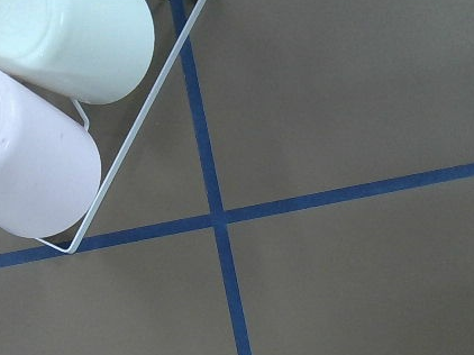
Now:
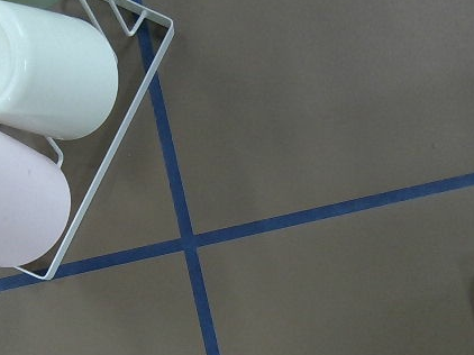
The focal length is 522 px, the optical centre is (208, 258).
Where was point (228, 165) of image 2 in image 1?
[262, 138]
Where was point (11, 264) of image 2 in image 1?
[34, 235]
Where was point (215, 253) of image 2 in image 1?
[245, 230]
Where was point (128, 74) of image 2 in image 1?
[161, 37]
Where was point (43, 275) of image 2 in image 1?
[65, 248]
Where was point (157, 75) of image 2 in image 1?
[189, 41]
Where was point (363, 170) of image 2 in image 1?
[404, 147]
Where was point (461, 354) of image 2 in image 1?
out of view
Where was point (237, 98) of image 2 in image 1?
[273, 67]
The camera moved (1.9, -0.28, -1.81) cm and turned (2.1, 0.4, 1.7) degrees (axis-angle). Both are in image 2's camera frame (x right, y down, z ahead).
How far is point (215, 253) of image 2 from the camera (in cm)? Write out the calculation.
Same point in image 1: (245, 230)
Lens distortion: small
Corrected for the turn = (245, 230) rotated by (-2.1, -0.4, -1.7) degrees = (241, 248)
Disparity in x = 241 - 215 = 26 px
Pixels from centre = 241 - 208 = 33 px
Depth = (focal length × move right - pixels from centre × move ahead) / disparity = (522 × 1.9 - 33 × (-1.81)) / 26 = (991.8 - (-59.73)) / 26 = 1051.53 / 26 = 40.4 cm
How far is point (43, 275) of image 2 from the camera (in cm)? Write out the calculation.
Same point in image 1: (65, 248)
Lens distortion: small
Corrected for the turn = (65, 248) rotated by (-2.1, -0.4, -1.7) degrees = (61, 271)
Disparity in x = 61 - 43 = 18 px
Pixels from centre = 61 - 208 = -147 px
Depth = (focal length × move right - pixels from centre × move ahead) / disparity = (522 × 1.9 - (-147) × (-1.81)) / 18 = (991.8 - 266.07) / 18 = 725.73 / 18 = 40.3 cm
